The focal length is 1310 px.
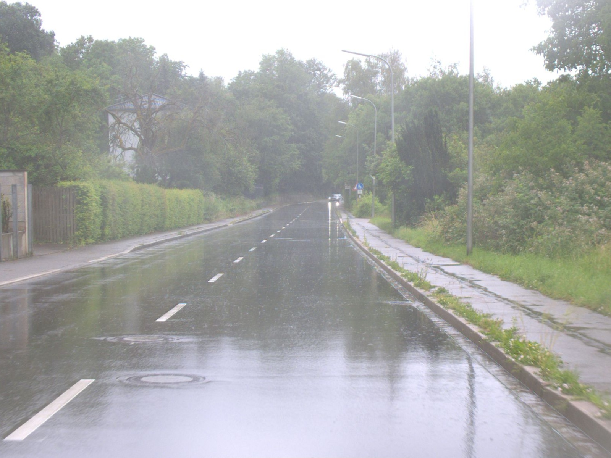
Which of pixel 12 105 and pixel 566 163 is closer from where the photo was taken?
pixel 566 163

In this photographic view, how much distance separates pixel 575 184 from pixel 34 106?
78.1ft

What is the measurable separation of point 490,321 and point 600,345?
224 cm

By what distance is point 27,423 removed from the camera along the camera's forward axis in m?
9.23

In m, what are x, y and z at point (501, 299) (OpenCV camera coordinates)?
(2.91, 1.04, 19.45)

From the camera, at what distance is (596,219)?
29674 millimetres

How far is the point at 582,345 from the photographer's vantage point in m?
13.0

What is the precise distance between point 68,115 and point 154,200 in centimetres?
1233

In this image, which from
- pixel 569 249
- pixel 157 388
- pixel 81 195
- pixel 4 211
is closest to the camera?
pixel 157 388

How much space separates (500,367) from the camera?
41.6 feet

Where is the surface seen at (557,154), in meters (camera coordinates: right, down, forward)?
(6.16, -1.81, 32.00)

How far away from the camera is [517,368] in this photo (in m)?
12.0

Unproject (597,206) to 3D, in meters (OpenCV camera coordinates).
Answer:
(6.80, -0.53, 30.50)

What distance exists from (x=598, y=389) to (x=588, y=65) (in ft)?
96.7

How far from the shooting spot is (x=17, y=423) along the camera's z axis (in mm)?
9187

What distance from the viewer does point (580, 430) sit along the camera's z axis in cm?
926

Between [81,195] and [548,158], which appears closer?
[548,158]

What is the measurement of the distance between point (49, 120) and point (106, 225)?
4.90m

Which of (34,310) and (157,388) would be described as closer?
(157,388)

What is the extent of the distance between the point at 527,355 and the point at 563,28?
94.0 feet

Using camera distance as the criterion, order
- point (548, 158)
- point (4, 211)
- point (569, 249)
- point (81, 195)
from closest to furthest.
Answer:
point (569, 249)
point (548, 158)
point (4, 211)
point (81, 195)

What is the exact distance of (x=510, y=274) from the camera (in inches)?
1001

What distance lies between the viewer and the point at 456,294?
66.0ft
